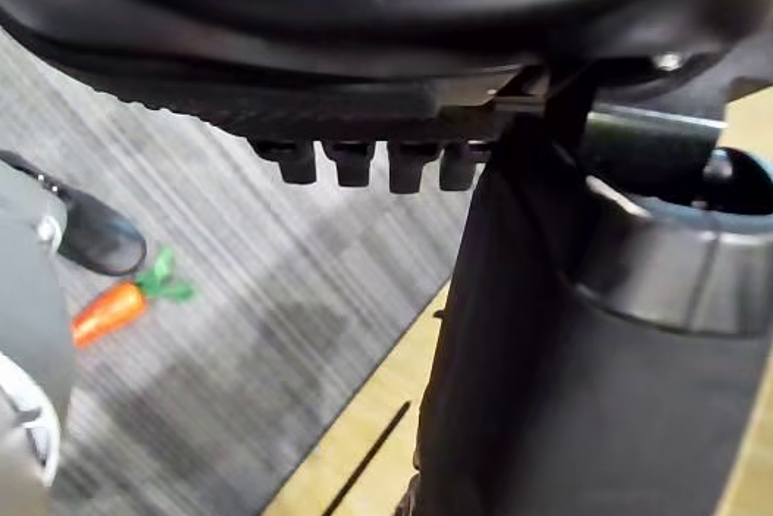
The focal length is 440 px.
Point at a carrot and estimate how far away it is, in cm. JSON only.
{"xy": [118, 306], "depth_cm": 53.5}
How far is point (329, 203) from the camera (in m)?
0.688
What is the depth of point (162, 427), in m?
0.578
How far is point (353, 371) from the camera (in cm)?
70.0
